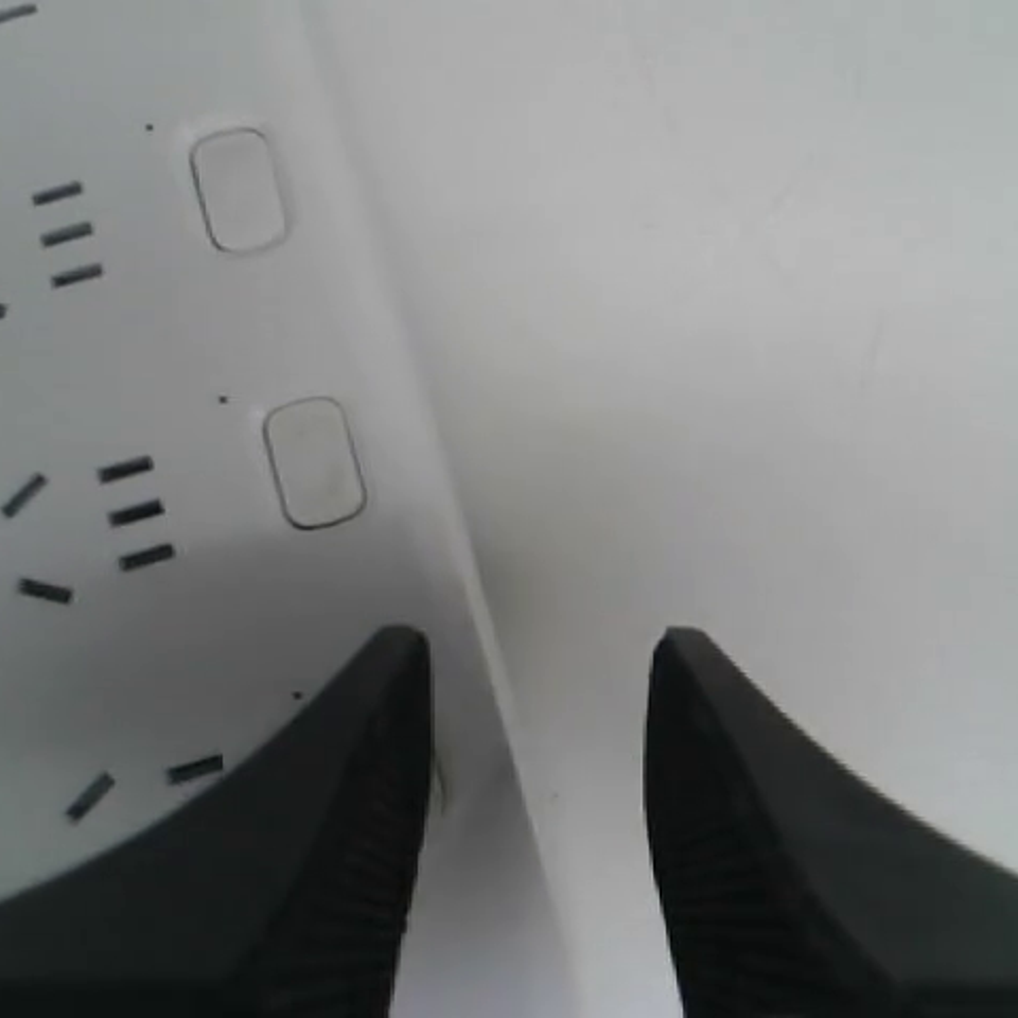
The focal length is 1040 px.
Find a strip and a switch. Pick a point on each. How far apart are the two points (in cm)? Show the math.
Strip: at (15, 499), depth ≈ 14.5 cm
Switch: at (308, 440), depth ≈ 15.0 cm
Gap across the image ≈ 4.0 cm
Depth gap = 15.0 − 14.5 = 0.5 cm
Total distance = √(gap across the image² + depth gap²) = √(4.0² + 0.5²) = 4.0 cm
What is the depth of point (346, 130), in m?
0.176
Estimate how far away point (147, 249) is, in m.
0.152
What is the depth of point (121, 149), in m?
0.154
